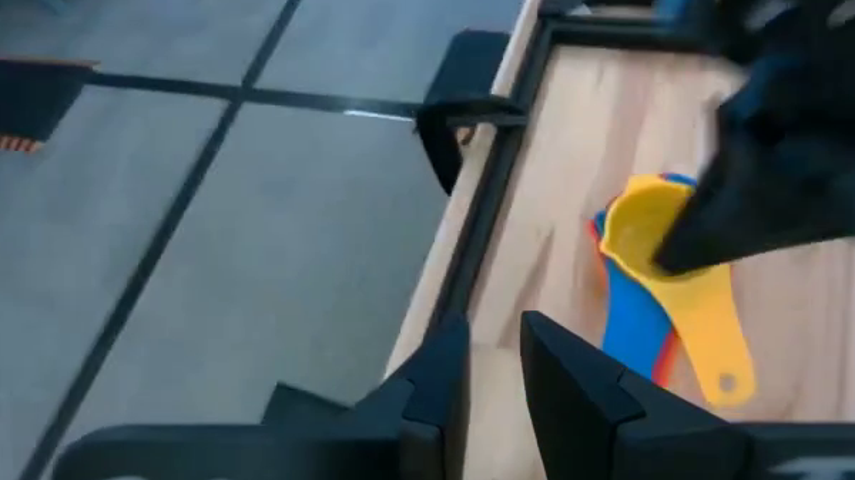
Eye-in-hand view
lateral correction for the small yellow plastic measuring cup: right
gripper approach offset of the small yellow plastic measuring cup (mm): 153
